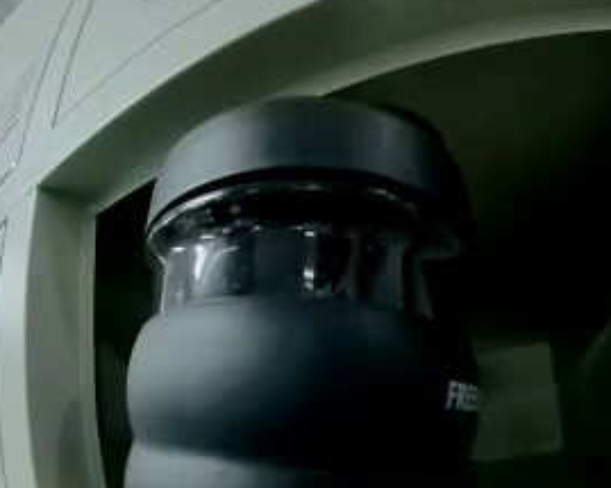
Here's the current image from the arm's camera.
Prompt: What's the depth to the black ribbed bottle near (303, 427), in cm? Use a full sentence.
Response: The black ribbed bottle near (303, 427) sits 5.8 centimeters from the camera.

Prompt: What's the straight distance from the surface at (344, 53) over to the black ribbed bottle near (303, 427), in cm? Use a full sentence.
Response: The surface at (344, 53) and the black ribbed bottle near (303, 427) sit about 10.0 centimeters from each other.

Prompt: How do the surface at (546, 377) and the surface at (207, 85) compare, which is closer to the camera? Use a full sentence.
Response: Measured from the camera, the closer of the surface at (546, 377) and the surface at (207, 85) is the surface at (207, 85).

Prompt: Range to the surface at (344, 53), in cm? Use a full sentence.
Response: The estimated depth of the surface at (344, 53) from the camera is 10.0 centimeters.

Prompt: Is it the surface at (369, 262) or the surface at (107, 427) that's farther from the camera? Use a full sentence.
Response: Of the surface at (369, 262) and the surface at (107, 427), the more remote from the camera is the surface at (107, 427).

Prompt: I want to know how far the surface at (369, 262) is from the surface at (107, 427). (in cm) Use a full sentence.
Response: The surface at (107, 427) lies at a distance from the surface at (369, 262) of about 11.5 centimeters.

